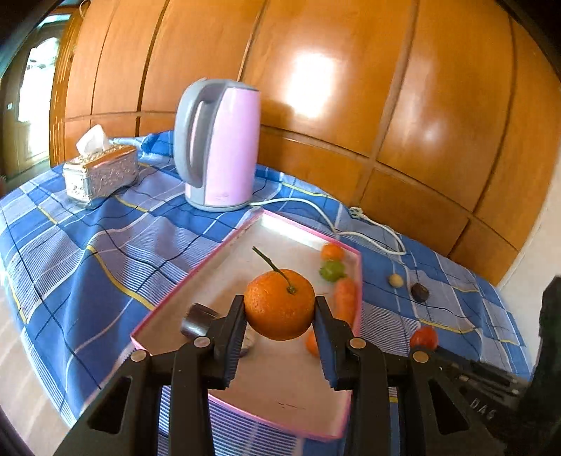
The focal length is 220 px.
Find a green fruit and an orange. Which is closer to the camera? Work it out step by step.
Green fruit: at (332, 271), depth ≈ 29.7 cm
Orange: at (279, 314), depth ≈ 10.1 cm
Depths: 10.1 < 29.7
Answer: orange
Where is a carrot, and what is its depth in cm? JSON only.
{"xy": [345, 290], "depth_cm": 26.5}
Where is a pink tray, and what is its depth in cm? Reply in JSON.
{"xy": [279, 387], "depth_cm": 16.7}
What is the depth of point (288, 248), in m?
0.350
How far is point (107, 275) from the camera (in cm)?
20.3
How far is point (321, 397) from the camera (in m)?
0.164
